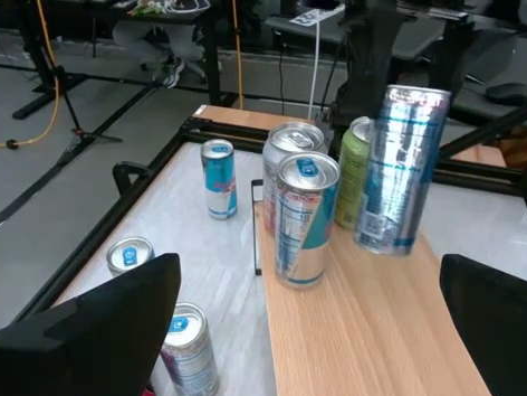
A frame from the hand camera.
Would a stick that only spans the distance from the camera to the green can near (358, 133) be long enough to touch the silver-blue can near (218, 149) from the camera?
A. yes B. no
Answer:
B
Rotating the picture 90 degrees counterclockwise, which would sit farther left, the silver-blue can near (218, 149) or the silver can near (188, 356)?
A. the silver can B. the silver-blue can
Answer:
B
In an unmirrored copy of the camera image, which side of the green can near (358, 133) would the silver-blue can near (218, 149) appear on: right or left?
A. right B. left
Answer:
B
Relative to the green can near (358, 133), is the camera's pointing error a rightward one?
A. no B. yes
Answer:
A
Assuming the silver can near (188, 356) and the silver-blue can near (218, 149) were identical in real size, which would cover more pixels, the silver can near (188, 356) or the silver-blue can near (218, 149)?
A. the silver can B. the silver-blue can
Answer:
A
